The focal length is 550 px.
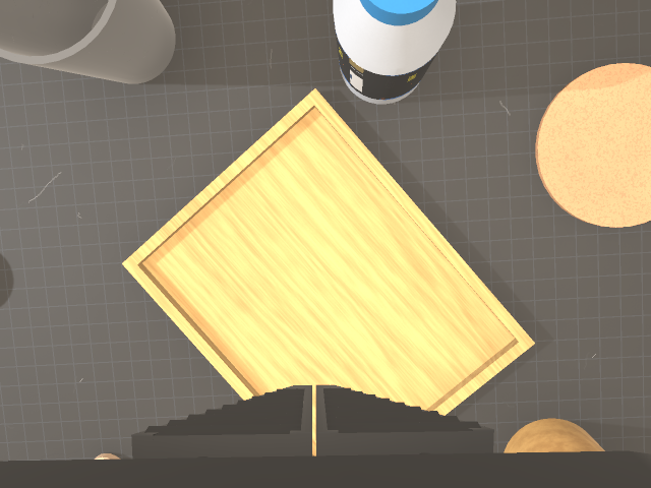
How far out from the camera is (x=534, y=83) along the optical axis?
29.9 centimetres

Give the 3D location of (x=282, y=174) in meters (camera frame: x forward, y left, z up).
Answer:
(0.308, 0.024, 0.039)

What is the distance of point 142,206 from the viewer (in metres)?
0.317

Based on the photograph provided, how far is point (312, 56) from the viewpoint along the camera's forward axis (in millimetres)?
304

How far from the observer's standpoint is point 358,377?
317 millimetres

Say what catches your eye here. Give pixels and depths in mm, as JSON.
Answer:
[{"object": "tray", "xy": [324, 277], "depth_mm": 312}, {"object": "bottle", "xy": [389, 44], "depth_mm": 202}, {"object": "coaster", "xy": [600, 146], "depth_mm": 296}, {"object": "cup", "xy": [105, 53], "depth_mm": 232}]

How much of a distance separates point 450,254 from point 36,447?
0.275 metres

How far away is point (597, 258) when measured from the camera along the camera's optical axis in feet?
1.004

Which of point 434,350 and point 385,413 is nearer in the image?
point 385,413

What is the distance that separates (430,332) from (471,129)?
11.6 cm

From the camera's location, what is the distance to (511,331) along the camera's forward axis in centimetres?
30.2

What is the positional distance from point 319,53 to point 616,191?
0.179 m

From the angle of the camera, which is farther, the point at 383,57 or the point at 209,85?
the point at 209,85

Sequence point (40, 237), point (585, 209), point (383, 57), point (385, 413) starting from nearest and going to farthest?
point (385, 413) < point (383, 57) < point (585, 209) < point (40, 237)

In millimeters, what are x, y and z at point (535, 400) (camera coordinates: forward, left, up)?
(316, -121, -90)

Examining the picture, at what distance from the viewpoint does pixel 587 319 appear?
0.310 metres

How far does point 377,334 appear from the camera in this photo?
31.4 centimetres

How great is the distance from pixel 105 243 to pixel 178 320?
0.064 metres
